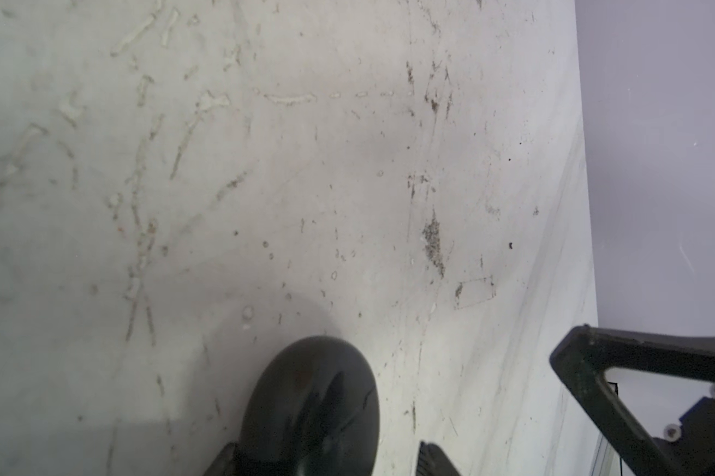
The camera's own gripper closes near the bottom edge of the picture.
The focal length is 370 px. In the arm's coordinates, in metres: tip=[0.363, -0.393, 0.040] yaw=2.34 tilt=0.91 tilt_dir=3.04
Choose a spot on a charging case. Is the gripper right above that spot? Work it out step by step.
Charging case: at (308, 445)
Going straight down, the gripper lands at: (332, 469)
Error right in the image ≈ -0.011 m
Error up in the image ≈ 0.010 m
Image right, in the arm's axes = (cos(yaw), sin(yaw)) = (cos(2.34), sin(2.34)) = (-0.696, 0.718)
Image up, in the arm's axes = (-sin(yaw), cos(yaw)) = (-0.718, -0.696)
Move = error right * image right + error up * image up = -0.011 * (-0.696, 0.718) + 0.010 * (-0.718, -0.696) = (0.000, -0.015) m
Target = tip + move = (0.363, -0.393) + (0.000, -0.015) = (0.363, -0.408) m
Length of the move = sqrt(0.000^2 + (-0.015)^2) = 0.015 m
Lined up (within 0.02 m)? 0.015 < 0.02, so yes
